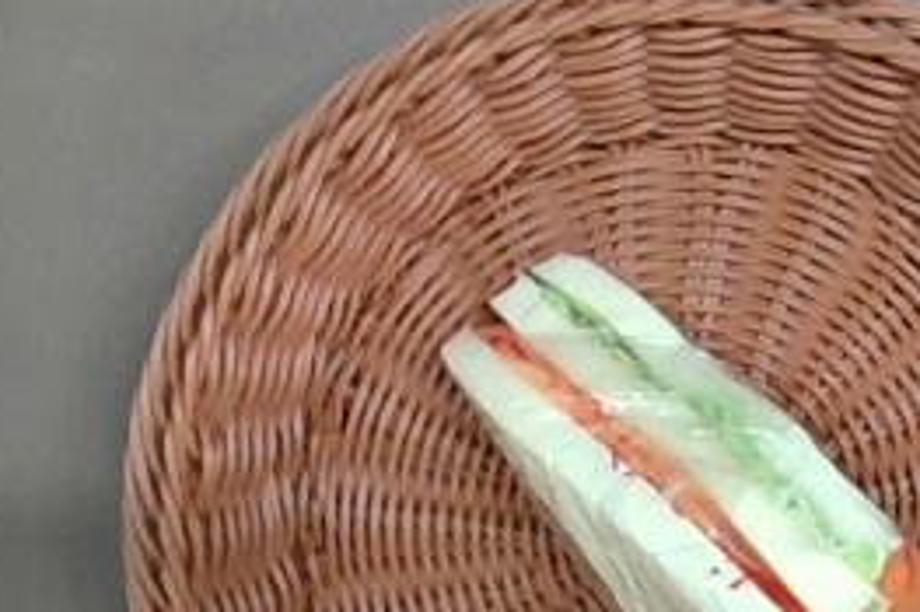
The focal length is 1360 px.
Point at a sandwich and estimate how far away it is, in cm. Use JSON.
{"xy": [771, 585], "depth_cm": 29.7}
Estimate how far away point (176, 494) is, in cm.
35.1
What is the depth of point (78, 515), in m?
0.407
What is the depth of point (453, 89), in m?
0.343
